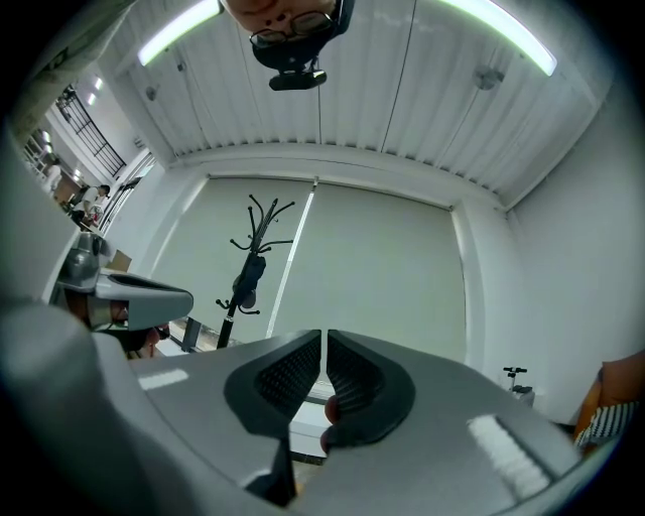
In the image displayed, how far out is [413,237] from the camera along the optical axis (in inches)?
54.26

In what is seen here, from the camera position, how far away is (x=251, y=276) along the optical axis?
2.255ft

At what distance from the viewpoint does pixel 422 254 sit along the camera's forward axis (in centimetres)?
130.0

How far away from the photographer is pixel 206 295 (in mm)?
1200

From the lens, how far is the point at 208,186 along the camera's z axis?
1.832 metres

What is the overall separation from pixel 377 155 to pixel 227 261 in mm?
1958

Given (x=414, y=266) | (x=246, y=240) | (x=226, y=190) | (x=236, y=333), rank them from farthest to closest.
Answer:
(x=226, y=190), (x=246, y=240), (x=414, y=266), (x=236, y=333)

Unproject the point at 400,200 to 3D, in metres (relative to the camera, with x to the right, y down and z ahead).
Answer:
(0.884, -0.646, 1.576)

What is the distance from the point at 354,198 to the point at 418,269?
990mm

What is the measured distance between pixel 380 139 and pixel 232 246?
6.354 feet

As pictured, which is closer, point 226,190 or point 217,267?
point 217,267

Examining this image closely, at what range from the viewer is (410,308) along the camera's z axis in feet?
3.657

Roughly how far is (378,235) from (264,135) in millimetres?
1852

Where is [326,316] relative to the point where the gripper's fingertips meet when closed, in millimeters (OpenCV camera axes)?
(25, 417, 1017)

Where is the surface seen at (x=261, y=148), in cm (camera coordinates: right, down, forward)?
(-79.3, -137.5, 161.9)

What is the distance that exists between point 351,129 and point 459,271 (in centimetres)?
185.3

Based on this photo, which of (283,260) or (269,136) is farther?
(269,136)

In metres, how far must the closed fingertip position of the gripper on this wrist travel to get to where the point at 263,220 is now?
0.887

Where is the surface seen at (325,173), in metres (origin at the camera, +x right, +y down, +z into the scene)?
(0.016, -0.947, 1.617)

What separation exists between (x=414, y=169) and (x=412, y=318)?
1.524 meters

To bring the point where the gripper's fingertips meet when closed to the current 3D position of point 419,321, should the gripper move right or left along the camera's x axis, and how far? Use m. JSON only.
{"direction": "right", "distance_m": 0.795}

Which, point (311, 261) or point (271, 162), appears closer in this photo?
point (311, 261)

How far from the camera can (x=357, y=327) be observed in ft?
3.558

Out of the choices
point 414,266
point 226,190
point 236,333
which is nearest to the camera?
point 236,333

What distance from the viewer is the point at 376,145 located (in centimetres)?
143.7

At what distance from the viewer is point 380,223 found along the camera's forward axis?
1.449 meters

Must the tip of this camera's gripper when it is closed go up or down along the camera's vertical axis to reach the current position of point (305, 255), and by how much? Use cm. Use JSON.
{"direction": "up", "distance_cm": 5.9}
